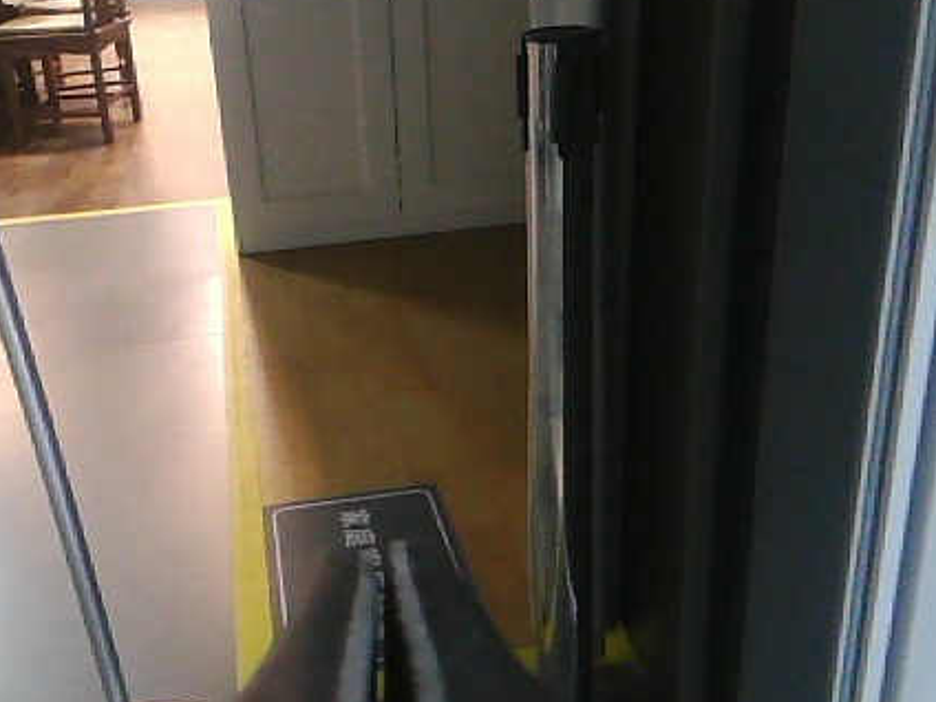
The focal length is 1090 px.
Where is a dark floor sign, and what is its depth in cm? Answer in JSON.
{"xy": [354, 522], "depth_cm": 178.6}
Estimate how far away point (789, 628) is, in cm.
40.7
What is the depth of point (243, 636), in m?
1.547
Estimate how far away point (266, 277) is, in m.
2.852
